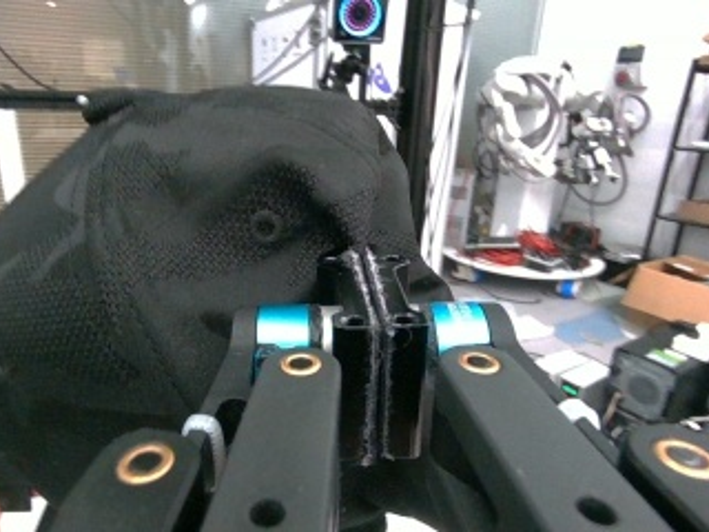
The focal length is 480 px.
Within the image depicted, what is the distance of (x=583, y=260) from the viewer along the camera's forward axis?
9.607 feet

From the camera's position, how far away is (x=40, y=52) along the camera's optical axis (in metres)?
1.890

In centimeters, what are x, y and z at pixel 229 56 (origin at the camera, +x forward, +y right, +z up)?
(230.3, -61.4, 102.6)

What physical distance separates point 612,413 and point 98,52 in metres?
2.387

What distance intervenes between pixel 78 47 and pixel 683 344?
2.474 meters

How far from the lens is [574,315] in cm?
254.2

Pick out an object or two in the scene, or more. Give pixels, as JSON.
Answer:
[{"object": "cap", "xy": [118, 289]}]

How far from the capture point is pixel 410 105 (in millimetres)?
1329

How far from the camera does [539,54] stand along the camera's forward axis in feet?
10.938

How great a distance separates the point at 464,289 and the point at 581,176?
90.7 centimetres

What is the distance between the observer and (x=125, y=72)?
2.082m

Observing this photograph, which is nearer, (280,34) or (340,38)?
(340,38)

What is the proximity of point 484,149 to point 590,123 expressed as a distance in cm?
61.4

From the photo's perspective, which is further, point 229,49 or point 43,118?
point 229,49

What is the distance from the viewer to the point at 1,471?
23.4 centimetres

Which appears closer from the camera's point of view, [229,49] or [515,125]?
[229,49]

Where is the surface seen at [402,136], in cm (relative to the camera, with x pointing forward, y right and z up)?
(137.0, 13.1, 36.4)

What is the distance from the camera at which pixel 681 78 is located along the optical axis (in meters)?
2.828
